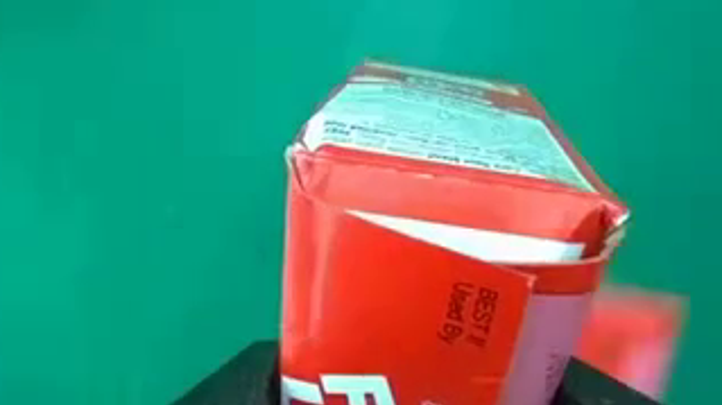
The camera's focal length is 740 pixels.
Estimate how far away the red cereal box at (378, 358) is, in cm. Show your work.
Real size ~ 3.3 cm
Edge pixels: (280, 350), (562, 374)
Apparent size = sqrt((562 - 280)**2 + (374 - 350)**2) = 283 px
Distance from the camera = focal length * real size / apparent size = 740 * 3.3 / 283 = 8.6 cm
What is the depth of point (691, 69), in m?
0.287
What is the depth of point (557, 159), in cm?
8.9
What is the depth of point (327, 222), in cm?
8.0
